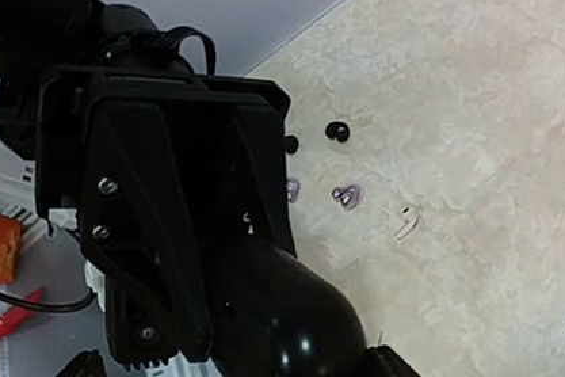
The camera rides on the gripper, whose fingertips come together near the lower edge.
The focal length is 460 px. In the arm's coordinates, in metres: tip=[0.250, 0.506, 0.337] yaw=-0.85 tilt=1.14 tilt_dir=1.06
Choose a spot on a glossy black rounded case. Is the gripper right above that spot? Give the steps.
Glossy black rounded case: pixel (287, 355)
Spot straight below the gripper: (241, 375)
Gap right in the image ≈ 0.015 m
Gap up in the image ≈ 0.002 m
Image right, in the arm's axes = (cos(yaw), sin(yaw)) = (cos(-0.85), sin(-0.85)) = (0.660, -0.751)
Image up, in the arm's axes = (-sin(yaw), cos(yaw)) = (0.751, 0.660)
Move = gap right * image right + gap up * image up = 0.015 * (0.660, -0.751) + 0.002 * (0.751, 0.660) = (0.011, -0.010) m
New position = tip + move = (0.250, 0.506) + (0.011, -0.010) = (0.261, 0.496) m
Distance to move = sqrt(0.011^2 + (-0.010)^2) = 0.015 m
Lined up (within 0.02 m)? 0.015 < 0.02, so yes
